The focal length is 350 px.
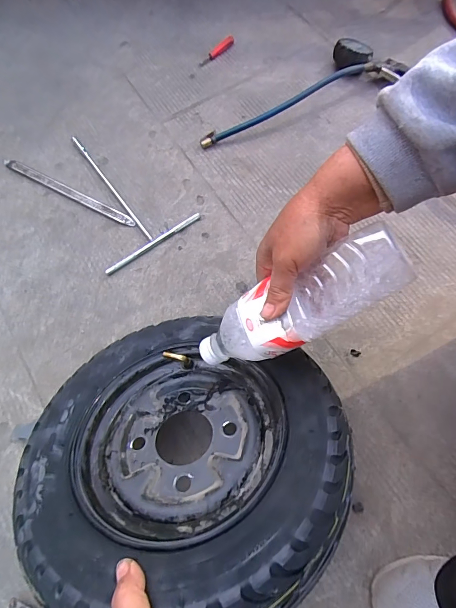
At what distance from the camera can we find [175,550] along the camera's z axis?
0.276 metres

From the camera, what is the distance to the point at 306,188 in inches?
11.70

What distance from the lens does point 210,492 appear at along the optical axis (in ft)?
1.061

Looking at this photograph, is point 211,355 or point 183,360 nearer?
point 211,355

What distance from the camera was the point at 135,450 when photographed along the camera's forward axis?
0.372 meters

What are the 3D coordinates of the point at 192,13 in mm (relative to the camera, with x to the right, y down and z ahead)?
(-79, -644, 782)

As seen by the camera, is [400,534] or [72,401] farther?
[400,534]

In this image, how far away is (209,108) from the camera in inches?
26.75

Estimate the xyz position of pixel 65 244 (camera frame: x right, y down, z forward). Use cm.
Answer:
(-27.2, -9.9, 59.3)

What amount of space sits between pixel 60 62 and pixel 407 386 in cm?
90.8

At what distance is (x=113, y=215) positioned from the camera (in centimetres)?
60.1

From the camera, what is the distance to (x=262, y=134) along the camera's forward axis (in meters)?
0.656

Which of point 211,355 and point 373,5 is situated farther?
point 373,5

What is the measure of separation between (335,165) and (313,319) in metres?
0.129

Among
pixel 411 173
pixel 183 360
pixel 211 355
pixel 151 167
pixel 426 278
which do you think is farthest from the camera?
pixel 151 167

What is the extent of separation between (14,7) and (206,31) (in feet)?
1.495

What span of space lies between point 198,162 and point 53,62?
1.397 ft

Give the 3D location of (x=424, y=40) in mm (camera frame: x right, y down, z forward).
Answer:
(407, -548, 733)

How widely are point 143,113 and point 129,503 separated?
2.162ft

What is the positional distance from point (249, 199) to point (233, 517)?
1.559 feet

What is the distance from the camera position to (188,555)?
269mm

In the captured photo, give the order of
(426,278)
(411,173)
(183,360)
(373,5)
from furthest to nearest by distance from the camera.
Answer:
(373,5), (426,278), (183,360), (411,173)

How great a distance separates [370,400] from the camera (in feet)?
1.598
